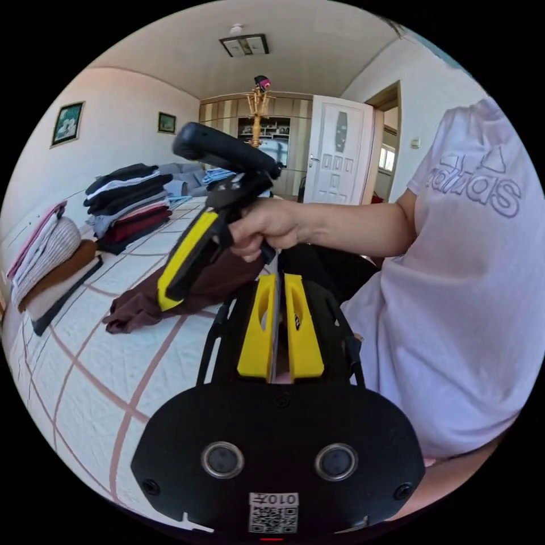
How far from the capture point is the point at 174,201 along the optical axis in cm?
115.9

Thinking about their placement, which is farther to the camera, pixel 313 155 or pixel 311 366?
pixel 313 155

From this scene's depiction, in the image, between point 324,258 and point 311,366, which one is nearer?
point 311,366

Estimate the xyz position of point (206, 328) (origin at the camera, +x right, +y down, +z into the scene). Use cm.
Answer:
(-11.9, 8.8, 26.1)

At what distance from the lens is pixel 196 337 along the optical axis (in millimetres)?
244

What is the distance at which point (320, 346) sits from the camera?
0.071 metres

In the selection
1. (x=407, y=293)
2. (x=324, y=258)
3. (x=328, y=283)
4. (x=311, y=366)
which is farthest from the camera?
(x=324, y=258)

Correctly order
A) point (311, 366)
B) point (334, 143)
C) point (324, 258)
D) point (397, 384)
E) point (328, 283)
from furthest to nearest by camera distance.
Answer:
point (334, 143)
point (324, 258)
point (328, 283)
point (397, 384)
point (311, 366)

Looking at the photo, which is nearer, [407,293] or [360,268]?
[407,293]

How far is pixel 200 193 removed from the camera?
96.78 inches

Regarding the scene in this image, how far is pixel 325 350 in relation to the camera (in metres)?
0.069

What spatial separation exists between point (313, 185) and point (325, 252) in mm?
2371

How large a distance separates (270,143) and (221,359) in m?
4.878

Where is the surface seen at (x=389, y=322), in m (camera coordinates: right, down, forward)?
(0.164, 0.061, 0.185)

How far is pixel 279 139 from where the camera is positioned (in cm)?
323.7

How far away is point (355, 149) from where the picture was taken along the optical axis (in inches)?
72.26

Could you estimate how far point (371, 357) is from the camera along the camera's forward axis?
7.48 inches

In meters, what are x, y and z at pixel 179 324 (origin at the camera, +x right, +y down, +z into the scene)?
(-0.175, 0.084, 0.258)

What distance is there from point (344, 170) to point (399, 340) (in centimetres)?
284.4

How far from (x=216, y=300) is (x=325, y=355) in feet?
0.916

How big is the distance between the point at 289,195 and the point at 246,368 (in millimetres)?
4710

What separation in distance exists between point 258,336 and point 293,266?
0.444 metres

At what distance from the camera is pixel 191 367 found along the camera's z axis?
20.4 cm
